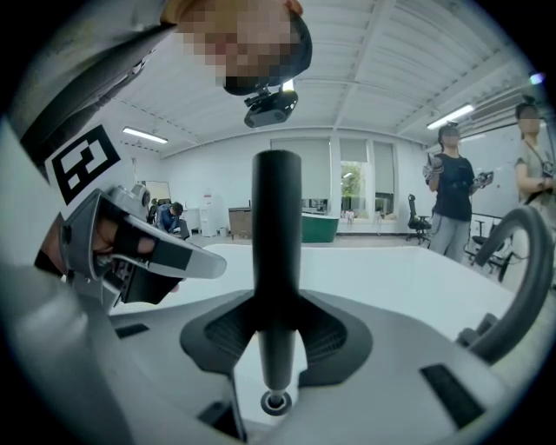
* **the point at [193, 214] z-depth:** 320 cm
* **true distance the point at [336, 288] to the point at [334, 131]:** 343 cm
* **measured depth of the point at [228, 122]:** 245 cm
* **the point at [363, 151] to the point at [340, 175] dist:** 92 cm
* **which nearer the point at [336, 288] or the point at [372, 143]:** the point at [336, 288]
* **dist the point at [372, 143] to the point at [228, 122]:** 351 cm
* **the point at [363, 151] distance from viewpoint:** 270 cm
